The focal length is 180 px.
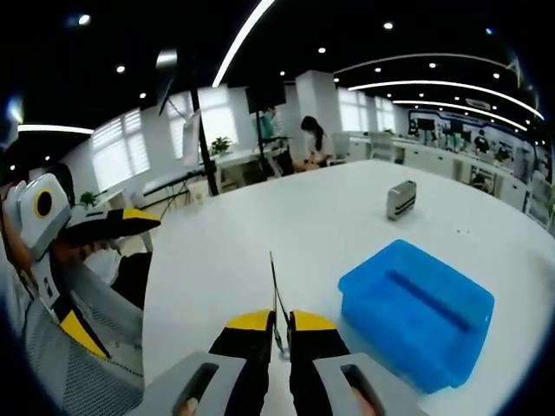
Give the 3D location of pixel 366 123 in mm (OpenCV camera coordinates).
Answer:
(2767, -3174, 4791)

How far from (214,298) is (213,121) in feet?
14.717

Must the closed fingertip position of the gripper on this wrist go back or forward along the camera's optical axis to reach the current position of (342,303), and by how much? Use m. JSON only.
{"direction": "forward", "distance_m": 0.053}

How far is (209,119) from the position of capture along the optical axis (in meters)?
3.600

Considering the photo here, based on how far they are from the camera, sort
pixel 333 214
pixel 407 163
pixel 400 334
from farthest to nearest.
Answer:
pixel 407 163, pixel 333 214, pixel 400 334

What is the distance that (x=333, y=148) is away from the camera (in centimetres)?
214.4

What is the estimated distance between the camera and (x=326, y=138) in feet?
6.687

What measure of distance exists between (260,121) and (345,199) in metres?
1.563

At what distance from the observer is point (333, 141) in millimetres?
2123

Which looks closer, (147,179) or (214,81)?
(214,81)

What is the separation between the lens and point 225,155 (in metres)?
2.727

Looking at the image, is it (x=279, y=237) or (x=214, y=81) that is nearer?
(x=279, y=237)

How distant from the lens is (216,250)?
1.120 feet

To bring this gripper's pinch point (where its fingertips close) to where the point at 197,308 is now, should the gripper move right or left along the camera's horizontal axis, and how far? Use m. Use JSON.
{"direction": "left", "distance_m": 0.118}

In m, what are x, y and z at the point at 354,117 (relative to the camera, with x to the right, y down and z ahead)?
(2.267, -3.212, 4.612)

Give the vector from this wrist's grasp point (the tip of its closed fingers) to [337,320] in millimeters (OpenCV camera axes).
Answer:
(62, 49, 55)

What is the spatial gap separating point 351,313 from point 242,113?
473.2 centimetres

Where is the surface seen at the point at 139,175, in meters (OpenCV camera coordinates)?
(-3.354, -1.121, 3.326)

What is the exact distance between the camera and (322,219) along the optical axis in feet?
1.303

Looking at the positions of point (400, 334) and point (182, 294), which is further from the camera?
point (182, 294)

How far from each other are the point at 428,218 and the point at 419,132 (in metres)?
5.430

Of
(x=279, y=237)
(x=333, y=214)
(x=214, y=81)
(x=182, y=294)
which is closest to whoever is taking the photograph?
(x=182, y=294)

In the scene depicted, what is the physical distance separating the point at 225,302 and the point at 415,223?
0.399 m

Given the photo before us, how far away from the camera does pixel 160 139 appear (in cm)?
330.7

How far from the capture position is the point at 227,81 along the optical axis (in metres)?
3.384

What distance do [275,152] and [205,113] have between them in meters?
2.752

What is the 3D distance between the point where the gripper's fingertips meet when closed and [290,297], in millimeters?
103
